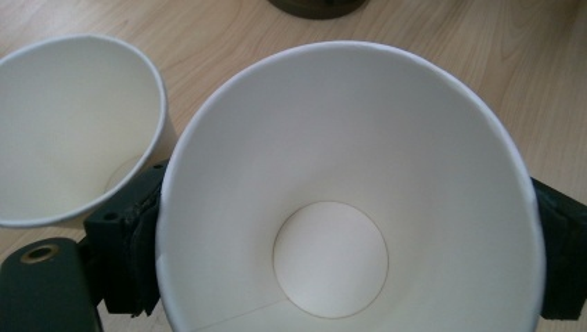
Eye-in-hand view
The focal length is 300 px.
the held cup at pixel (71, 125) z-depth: 14 cm
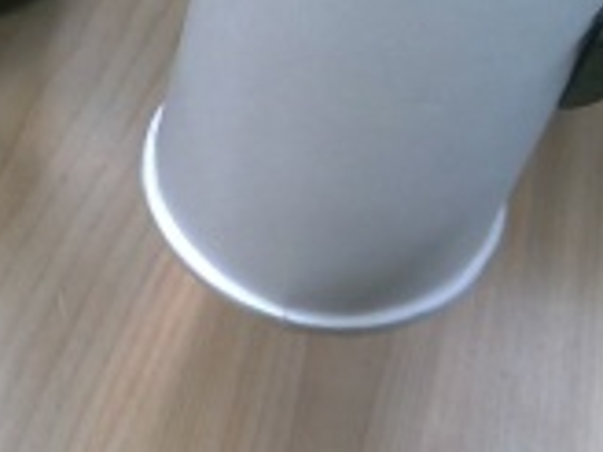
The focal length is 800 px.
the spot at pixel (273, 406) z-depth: 22 cm
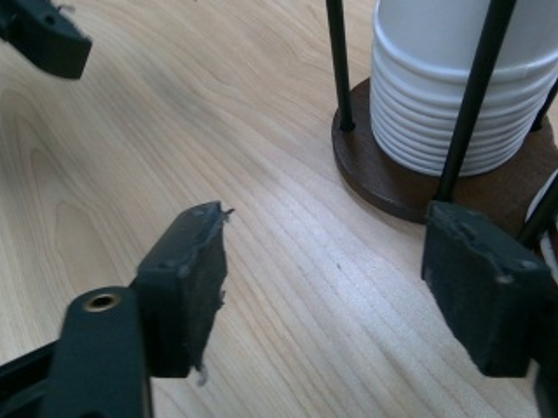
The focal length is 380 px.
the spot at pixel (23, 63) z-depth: 32 cm
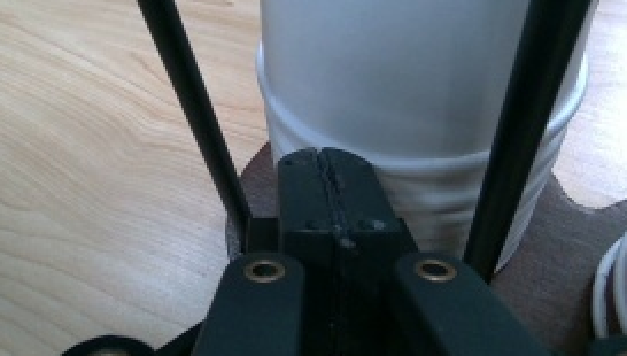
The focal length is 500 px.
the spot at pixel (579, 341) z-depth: 12 cm
